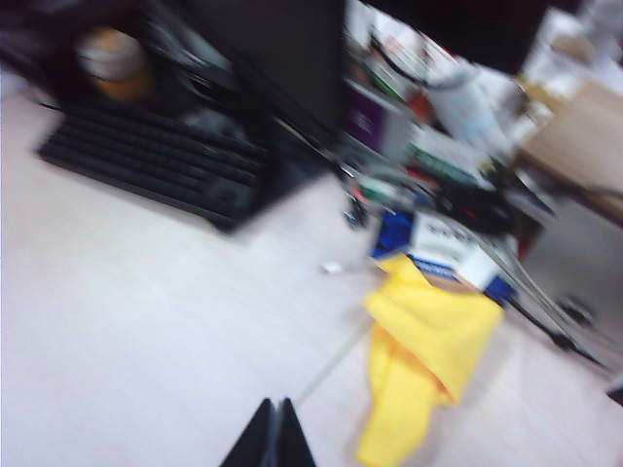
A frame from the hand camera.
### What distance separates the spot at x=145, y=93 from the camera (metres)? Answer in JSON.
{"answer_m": 0.749}

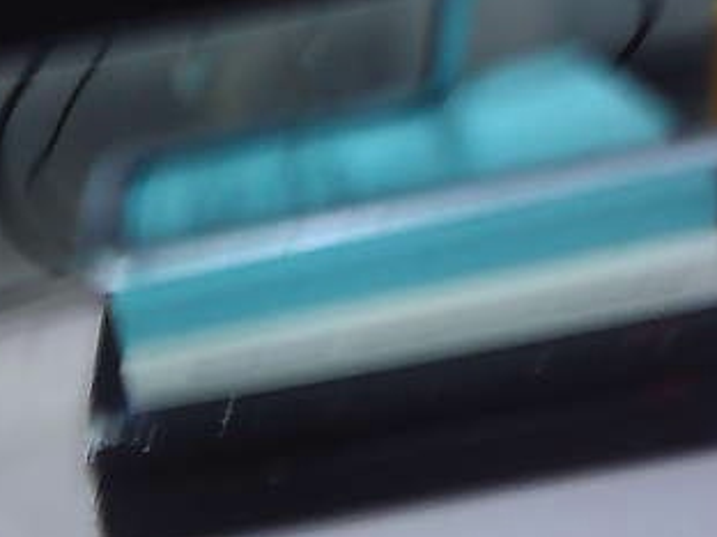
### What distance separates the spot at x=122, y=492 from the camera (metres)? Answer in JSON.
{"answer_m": 0.409}

